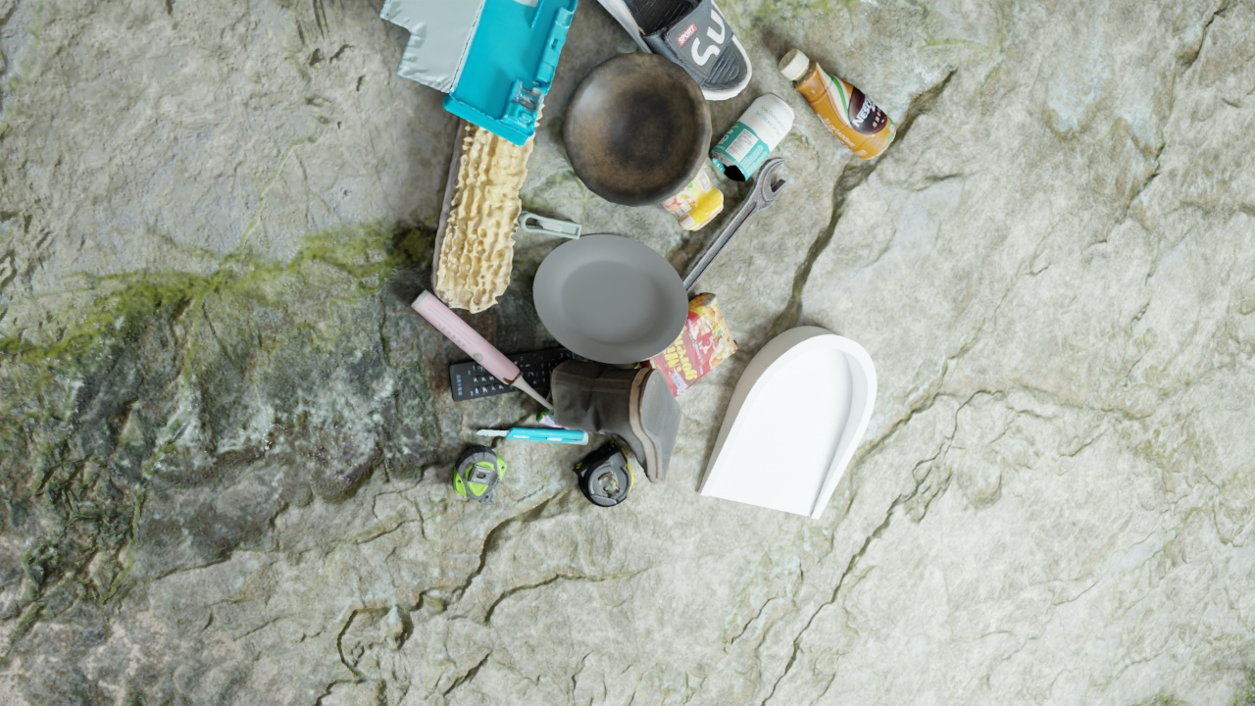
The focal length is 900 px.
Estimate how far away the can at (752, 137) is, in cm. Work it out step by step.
Edges: (785, 101), (723, 173)
Actual size across the line of sight ~ 11.3 cm
Size in the image = sqrt((785 - 723)**2 + (173 - 101)**2) = 95 px
Distance from the camera = focal length * actual size / size in the image = 900 * 11.3 / 95 = 107.1 cm
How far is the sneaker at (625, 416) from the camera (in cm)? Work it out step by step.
Edges: (554, 369), (674, 445)
Actual size across the line of sight ~ 16.8 cm
Size in the image = sqrt((674 - 554)**2 + (445 - 369)**2) = 142 px
Distance from the camera = focal length * actual size / size in the image = 900 * 16.8 / 142 = 106.5 cm
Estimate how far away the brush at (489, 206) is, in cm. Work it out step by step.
Edges: (495, 134), (462, 309)
Actual size across the line of sight ~ 19.5 cm
Size in the image = sqrt((495 - 462)**2 + (309 - 134)**2) = 178 px
Distance from the camera = focal length * actual size / size in the image = 900 * 19.5 / 178 = 98.6 cm
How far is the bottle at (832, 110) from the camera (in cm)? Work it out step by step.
Edges: (787, 52), (885, 149)
Actual size across the line of sight ~ 16.7 cm
Size in the image = sqrt((885 - 787)**2 + (149 - 52)**2) = 138 px
Distance from the camera = focal length * actual size / size in the image = 900 * 16.7 / 138 = 108.9 cm
